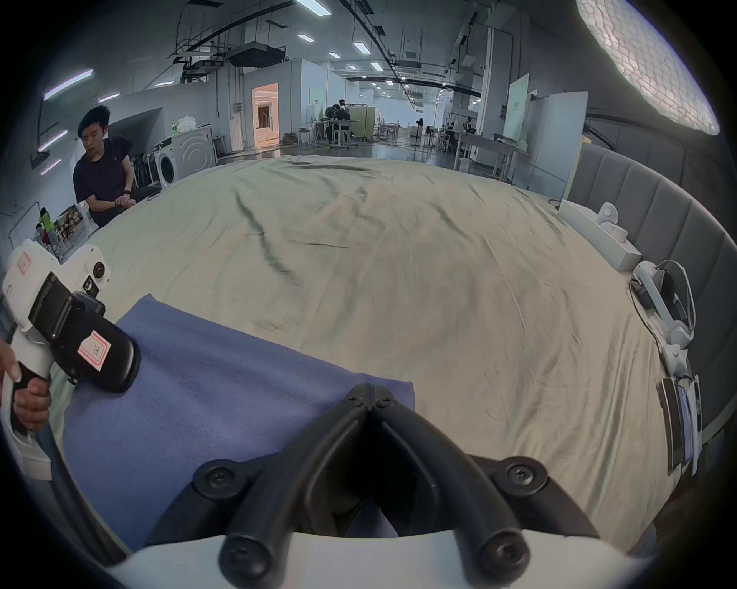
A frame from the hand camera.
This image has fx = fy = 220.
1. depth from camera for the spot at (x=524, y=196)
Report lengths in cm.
About 63 centimeters.
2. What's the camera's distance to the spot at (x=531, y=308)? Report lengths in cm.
About 20 centimeters.
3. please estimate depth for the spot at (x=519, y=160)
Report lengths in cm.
About 281 centimeters.
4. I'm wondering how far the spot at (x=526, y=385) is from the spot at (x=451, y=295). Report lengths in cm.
About 11 centimeters.
